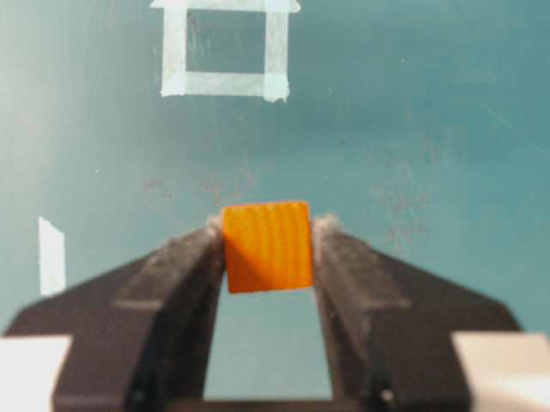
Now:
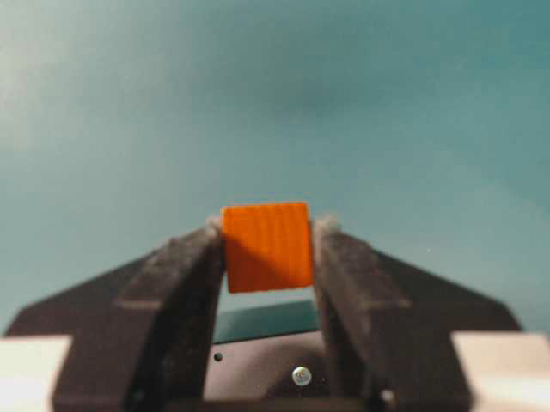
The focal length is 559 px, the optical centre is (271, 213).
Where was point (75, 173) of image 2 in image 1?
out of view
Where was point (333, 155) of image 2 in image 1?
out of view
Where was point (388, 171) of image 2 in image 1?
out of view
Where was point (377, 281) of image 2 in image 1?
on the gripper
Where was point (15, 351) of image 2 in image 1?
on the gripper
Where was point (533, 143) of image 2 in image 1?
out of view
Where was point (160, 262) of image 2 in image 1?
on the gripper
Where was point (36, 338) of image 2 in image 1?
on the gripper
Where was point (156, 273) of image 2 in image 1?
on the gripper
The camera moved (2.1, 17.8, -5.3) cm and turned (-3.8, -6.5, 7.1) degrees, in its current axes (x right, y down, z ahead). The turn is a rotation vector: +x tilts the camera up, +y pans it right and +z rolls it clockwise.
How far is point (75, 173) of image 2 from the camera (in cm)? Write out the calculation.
Match in image 1: out of view, so can't triangulate
Depth by eye ≈ 33.5 cm
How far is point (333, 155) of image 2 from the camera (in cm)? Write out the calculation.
Match in image 1: out of view, so can't triangulate
Depth by eye ≈ 32.8 cm
